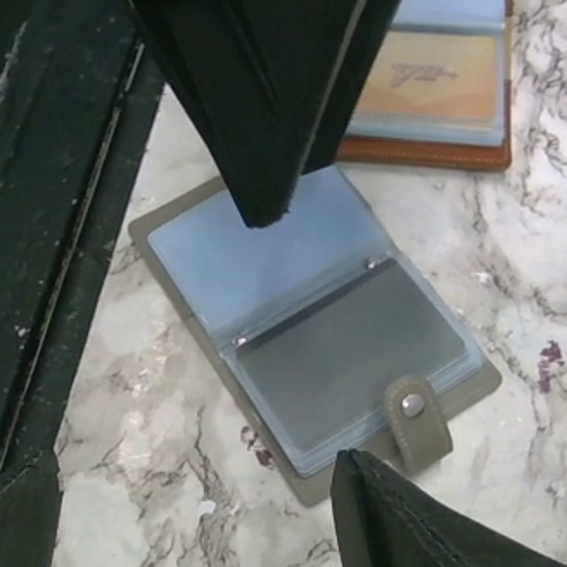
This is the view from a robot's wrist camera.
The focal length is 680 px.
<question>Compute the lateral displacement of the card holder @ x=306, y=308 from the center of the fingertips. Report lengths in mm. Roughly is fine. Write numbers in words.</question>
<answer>right forty-three millimetres</answer>
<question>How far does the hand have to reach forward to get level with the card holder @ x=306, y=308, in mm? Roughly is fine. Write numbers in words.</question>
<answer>one hundred thirty-nine millimetres</answer>
